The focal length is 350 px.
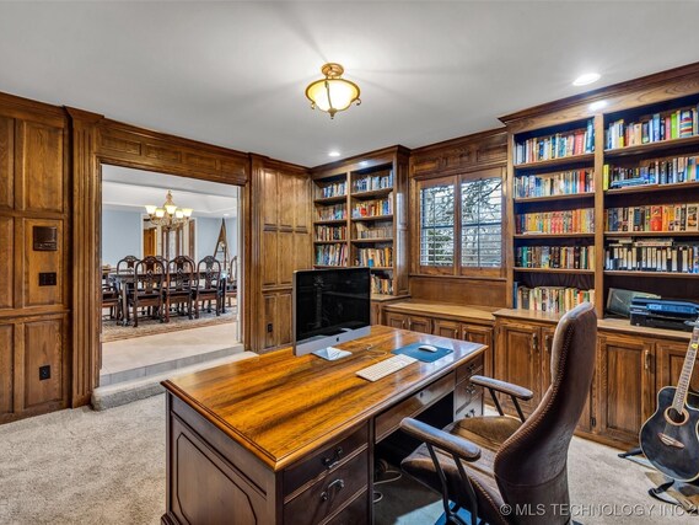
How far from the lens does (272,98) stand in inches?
108

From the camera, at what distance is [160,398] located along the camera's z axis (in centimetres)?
322

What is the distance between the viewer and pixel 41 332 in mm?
2793

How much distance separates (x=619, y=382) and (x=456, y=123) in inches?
97.4

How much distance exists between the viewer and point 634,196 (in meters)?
2.86

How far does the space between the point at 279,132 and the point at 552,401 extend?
3.28m

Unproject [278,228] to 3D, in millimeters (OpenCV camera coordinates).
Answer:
(-971, -464, 4622)

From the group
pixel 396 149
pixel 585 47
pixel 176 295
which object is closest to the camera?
pixel 585 47

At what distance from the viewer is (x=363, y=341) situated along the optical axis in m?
2.37

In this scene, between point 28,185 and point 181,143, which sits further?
point 181,143

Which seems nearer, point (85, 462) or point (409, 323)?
point (85, 462)

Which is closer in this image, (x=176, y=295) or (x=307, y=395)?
(x=307, y=395)

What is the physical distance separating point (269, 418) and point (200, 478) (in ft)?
1.45

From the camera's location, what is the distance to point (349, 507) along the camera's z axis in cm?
128

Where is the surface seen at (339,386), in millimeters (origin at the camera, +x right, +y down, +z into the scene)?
(-48, 559, 1561)

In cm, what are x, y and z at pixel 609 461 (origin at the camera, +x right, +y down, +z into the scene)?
(171, 131, 238)

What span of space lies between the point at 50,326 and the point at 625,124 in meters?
4.95

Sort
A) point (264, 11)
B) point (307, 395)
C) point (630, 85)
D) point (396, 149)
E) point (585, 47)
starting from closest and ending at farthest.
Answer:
point (307, 395)
point (264, 11)
point (585, 47)
point (630, 85)
point (396, 149)

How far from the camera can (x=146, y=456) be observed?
230 cm

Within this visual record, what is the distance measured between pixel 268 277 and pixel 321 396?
3.22 meters

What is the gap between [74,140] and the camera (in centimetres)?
291

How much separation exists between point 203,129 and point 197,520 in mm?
3231

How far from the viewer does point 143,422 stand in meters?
2.76
